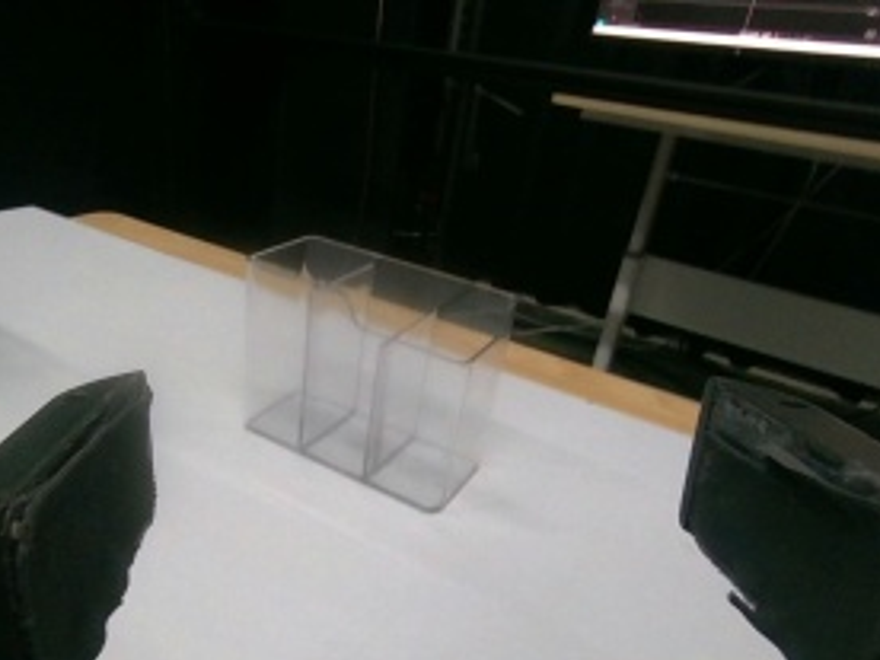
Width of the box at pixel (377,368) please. About 0.131 m
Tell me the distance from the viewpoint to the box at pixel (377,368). About 0.324 m
